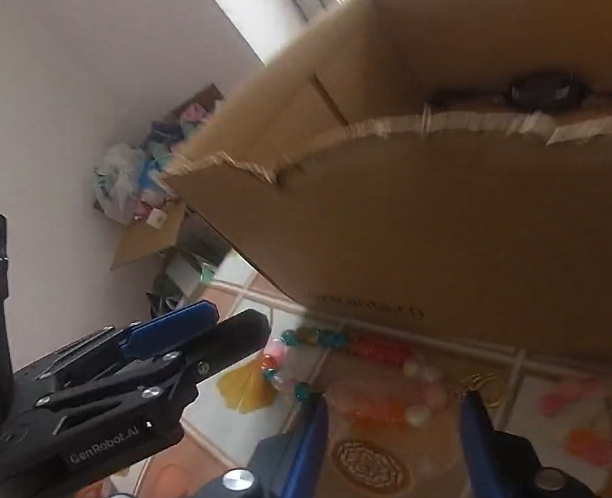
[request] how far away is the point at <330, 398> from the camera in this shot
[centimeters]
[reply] approximately 18.9 centimeters
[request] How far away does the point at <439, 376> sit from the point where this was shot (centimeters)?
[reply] approximately 16.0 centimeters
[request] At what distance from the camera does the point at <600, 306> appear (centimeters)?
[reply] approximately 9.7 centimeters
